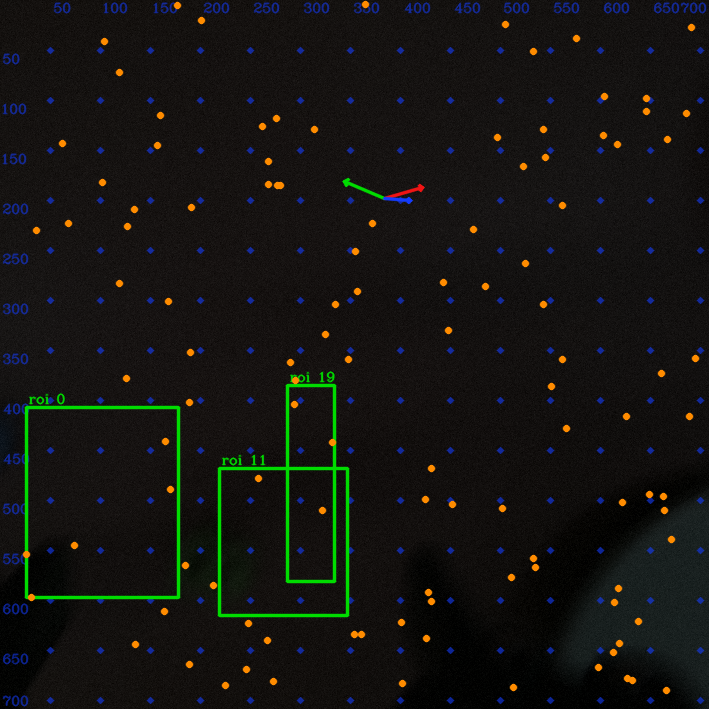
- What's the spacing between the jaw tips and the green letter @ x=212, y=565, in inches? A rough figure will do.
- 3 inches
